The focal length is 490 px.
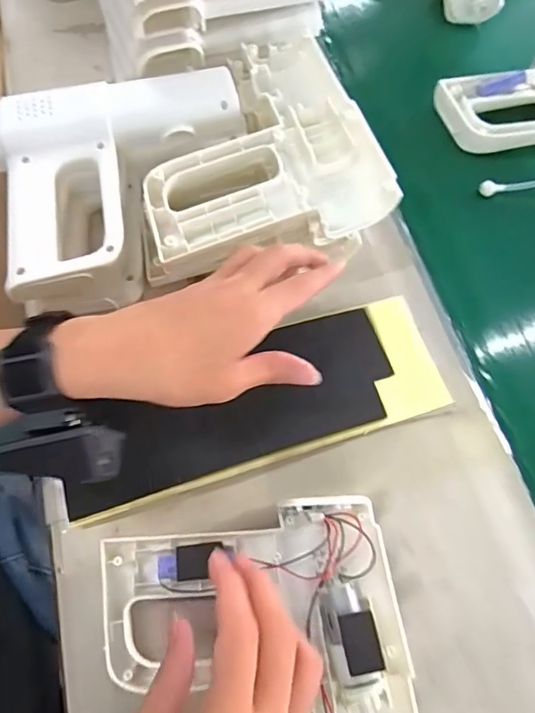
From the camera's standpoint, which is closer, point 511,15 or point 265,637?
point 265,637

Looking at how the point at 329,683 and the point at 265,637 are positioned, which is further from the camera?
the point at 329,683

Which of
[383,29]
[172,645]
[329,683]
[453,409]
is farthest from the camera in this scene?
[383,29]

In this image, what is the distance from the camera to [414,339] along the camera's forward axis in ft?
1.378

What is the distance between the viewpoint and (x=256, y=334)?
0.946 feet

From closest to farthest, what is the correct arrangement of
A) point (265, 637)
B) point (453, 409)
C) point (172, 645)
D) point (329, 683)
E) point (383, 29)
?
1. point (265, 637)
2. point (172, 645)
3. point (329, 683)
4. point (453, 409)
5. point (383, 29)

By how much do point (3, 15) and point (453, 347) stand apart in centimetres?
57.1

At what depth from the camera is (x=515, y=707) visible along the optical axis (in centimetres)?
33.6

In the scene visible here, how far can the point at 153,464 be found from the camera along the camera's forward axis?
0.357 meters

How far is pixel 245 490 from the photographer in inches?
14.74

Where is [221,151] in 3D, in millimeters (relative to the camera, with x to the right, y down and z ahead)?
(-36, -160, 372)

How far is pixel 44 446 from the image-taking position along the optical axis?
27.2 cm

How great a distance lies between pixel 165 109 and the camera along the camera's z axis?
381 millimetres

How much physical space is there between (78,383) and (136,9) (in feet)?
1.029

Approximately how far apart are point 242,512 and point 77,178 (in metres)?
0.303

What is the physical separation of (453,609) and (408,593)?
0.029 m

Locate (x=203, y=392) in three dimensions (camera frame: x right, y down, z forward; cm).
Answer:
(-3.8, 2.0, 28.6)

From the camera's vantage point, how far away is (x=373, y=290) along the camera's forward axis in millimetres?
427

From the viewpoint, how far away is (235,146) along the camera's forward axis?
1.223 ft

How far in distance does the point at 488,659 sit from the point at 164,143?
0.444 metres

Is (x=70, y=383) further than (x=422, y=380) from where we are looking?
No

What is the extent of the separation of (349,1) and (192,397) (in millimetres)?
614

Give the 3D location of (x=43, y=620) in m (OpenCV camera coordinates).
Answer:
(-0.187, 0.218, 0.419)
